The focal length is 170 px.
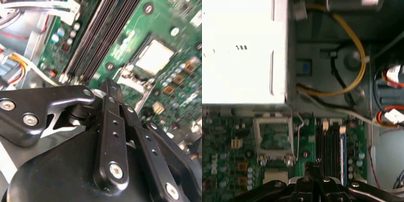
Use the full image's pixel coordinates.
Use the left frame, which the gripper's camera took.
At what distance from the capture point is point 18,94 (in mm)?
82

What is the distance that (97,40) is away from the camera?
19.0 cm

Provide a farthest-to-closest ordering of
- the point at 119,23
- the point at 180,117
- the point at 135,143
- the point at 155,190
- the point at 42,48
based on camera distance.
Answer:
the point at 180,117 > the point at 42,48 > the point at 119,23 > the point at 135,143 > the point at 155,190

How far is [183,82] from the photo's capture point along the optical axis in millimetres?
220

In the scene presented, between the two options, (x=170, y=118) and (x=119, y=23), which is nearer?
(x=119, y=23)

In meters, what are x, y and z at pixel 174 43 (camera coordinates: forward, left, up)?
(0.191, -0.084, 0.066)

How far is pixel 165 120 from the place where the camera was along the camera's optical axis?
0.258m

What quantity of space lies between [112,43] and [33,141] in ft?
0.484

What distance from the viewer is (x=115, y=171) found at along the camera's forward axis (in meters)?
0.065

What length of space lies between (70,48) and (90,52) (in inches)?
0.95

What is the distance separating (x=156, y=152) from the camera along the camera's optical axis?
88mm

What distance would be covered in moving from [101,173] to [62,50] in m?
0.163

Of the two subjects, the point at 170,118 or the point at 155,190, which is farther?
the point at 170,118

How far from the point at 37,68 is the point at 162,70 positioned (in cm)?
15.7

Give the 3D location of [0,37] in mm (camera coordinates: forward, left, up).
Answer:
(203, 126, 80)

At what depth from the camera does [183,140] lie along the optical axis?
0.244 metres

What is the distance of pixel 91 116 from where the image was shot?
11.5 centimetres

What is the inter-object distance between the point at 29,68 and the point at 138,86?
13.7 centimetres

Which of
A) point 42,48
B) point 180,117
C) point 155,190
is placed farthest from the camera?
point 180,117

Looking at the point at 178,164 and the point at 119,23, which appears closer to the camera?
the point at 178,164

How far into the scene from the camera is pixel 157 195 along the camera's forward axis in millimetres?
65

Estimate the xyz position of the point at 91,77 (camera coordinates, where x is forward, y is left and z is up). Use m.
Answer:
(0.214, 0.013, 0.030)

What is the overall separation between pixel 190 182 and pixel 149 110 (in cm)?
16.2
